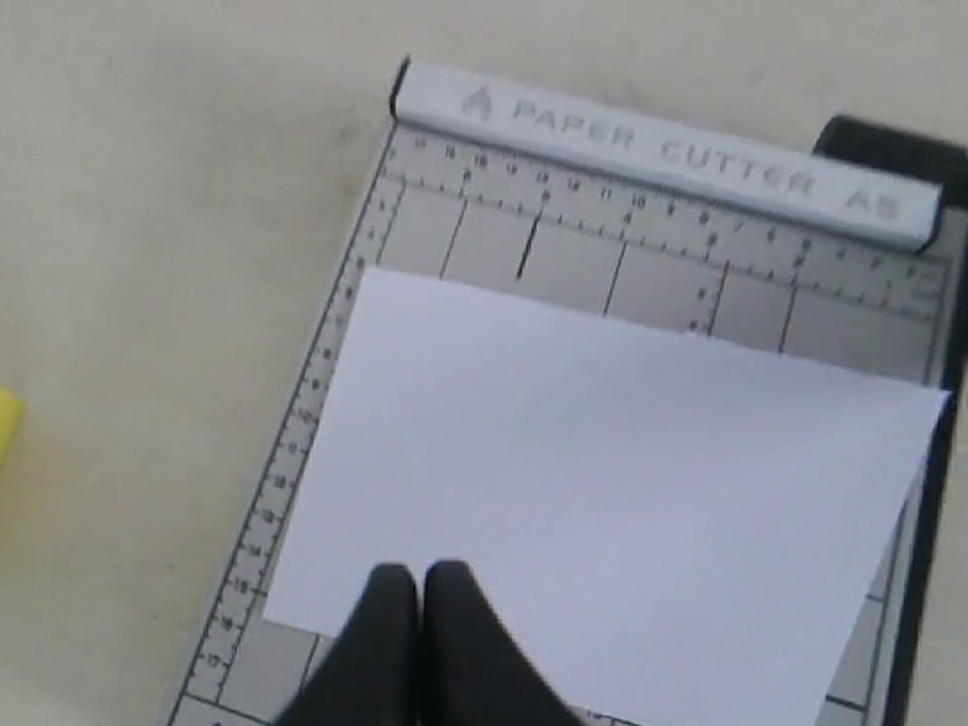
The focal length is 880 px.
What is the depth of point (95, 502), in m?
0.301
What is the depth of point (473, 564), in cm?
24.6
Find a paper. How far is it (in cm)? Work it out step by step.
Position in the image: (669, 507)
Opposite edges: (319, 424), (870, 581)
Size in the image = sqrt((870 - 319)**2 + (581 - 424)**2) = 573 px
Real size ~ 15.7 cm
Distance from the camera = focal length * real size / size in the image = 880 * 15.7 / 573 = 24.1 cm
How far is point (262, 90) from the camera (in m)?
0.347
